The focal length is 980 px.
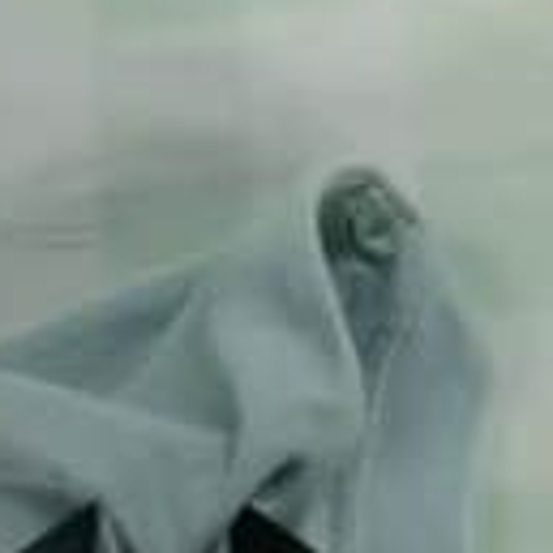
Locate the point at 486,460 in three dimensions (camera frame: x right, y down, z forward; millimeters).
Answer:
(46, 41, 222)

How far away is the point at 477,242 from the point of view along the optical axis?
0.774ft

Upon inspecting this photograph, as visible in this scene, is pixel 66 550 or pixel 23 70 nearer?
pixel 66 550

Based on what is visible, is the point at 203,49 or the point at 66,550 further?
the point at 203,49

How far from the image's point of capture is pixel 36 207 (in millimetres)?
246

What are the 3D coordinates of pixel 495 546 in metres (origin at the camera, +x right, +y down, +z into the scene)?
(0.048, 0.060, 0.221)

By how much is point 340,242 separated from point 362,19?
0.056m

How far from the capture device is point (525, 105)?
0.771 feet

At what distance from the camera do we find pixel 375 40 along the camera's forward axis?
242mm

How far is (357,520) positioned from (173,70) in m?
0.117

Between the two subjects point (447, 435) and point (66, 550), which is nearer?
point (66, 550)

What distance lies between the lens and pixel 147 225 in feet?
0.792

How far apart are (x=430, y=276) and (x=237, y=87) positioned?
0.216 ft

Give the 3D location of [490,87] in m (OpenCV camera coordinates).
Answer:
(0.048, -0.043, 0.237)

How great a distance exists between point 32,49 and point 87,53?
15 mm

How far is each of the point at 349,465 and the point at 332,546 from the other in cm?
1.9

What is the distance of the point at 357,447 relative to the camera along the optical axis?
21.6 cm

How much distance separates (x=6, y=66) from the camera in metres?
0.251

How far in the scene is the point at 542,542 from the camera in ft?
0.727

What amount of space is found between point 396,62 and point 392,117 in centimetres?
1.3

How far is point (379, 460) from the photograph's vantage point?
21.8 cm
